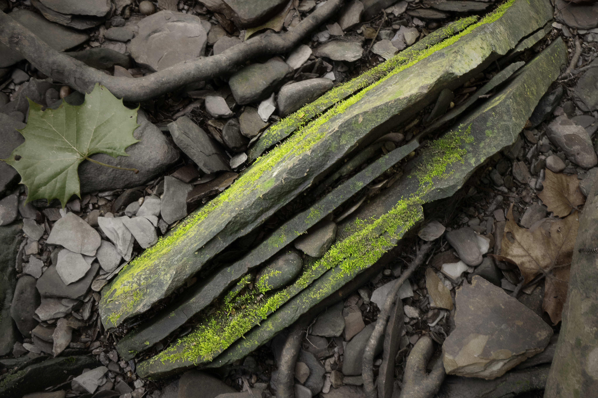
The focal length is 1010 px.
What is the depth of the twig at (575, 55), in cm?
150.4
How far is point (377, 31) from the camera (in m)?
1.519
